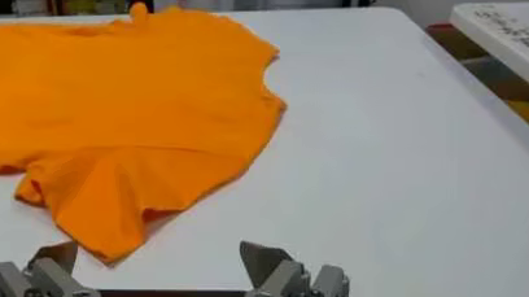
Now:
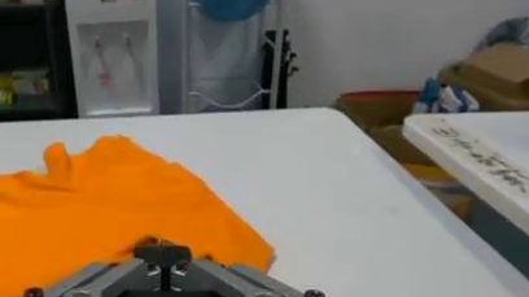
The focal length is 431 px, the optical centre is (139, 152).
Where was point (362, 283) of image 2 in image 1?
[377, 112]
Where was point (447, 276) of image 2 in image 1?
[449, 111]
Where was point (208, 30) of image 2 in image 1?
out of view
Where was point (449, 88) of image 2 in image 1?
out of view
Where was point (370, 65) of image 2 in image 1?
out of view
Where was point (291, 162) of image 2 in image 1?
[341, 43]
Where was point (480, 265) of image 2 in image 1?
[481, 105]
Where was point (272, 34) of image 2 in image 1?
out of view
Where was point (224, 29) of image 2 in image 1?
out of view
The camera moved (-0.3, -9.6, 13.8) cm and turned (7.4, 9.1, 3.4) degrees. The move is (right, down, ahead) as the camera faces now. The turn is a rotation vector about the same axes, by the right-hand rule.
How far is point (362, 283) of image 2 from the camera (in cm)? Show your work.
Match in image 1: (377, 112)
Lens distortion: small
Without the rotation = (377, 112) rotated by (-7.4, -9.1, -3.4) degrees = (292, 158)
Parallax in y = 158 − 283 = -125 px
Pixels from centre = 158 − 152 = 6 px
Depth = (focal length × move down − pixels from centre × move ahead) / parallax = (431 × (-9.6) − 6 × 13.8) / (-125) = (-4137.6 − 82.8) / (-125) = -4220.4 / (-125) = 33.8 cm
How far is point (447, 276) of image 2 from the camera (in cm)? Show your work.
Match in image 1: (449, 111)
Lens distortion: small
Without the rotation = (449, 111) rotated by (-7.4, -9.1, -3.4) degrees = (353, 153)
Parallax in y = 153 − 276 = -123 px
Pixels from centre = 153 − 152 = 1 px
Depth = (focal length × move down − pixels from centre × move ahead) / parallax = (431 × (-9.6) − 1 × 13.8) / (-123) = (-4137.6 − 13.8) / (-123) = -4151.4 / (-123) = 33.8 cm
